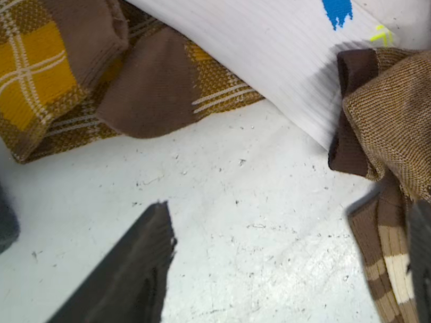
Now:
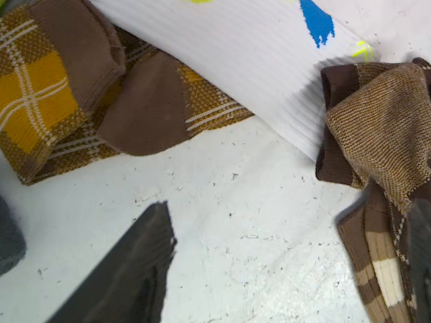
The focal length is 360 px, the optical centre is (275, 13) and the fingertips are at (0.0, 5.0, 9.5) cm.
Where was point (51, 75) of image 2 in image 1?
[48, 47]
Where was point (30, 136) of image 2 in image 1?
[23, 112]
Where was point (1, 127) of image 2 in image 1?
out of view
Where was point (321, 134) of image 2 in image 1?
[335, 121]
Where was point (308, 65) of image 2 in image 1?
[323, 48]
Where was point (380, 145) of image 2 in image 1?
[401, 135]
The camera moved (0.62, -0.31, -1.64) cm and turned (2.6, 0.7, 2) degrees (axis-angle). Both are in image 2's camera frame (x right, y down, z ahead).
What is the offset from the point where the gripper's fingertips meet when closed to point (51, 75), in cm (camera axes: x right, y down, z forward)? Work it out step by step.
Match in image 1: (48, 47)
Lens distortion: small
Corrected for the turn = (48, 47) rotated by (-2.6, -0.7, -2) degrees = (42, 72)
Shift in x = 42 - 51 = -9 px, too small to triangulate
Depth ≈ 17.7 cm
Right of the camera ≈ -11.1 cm
Down from the camera ≈ 2.9 cm
From the fingertips = (right, down, depth) - fingertips = (-11.1, 2.9, 17.7) - (0.0, 5.0, 9.5) = (-11.1, -2.1, 8.2) cm
If I closed now, would that point be between the fingertips? no
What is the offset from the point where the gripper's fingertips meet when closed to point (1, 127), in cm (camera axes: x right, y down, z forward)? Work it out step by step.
Match in image 1: out of view, so can't triangulate
Depth ≈ 16.9 cm
Right of the camera ≈ -13.0 cm
Down from the camera ≈ 5.0 cm
From the fingertips = (right, down, depth) - fingertips = (-13.0, 5.0, 16.9) - (0.0, 5.0, 9.5) = (-13.0, 0.0, 7.4) cm
If I closed now, would that point be between the fingertips? no
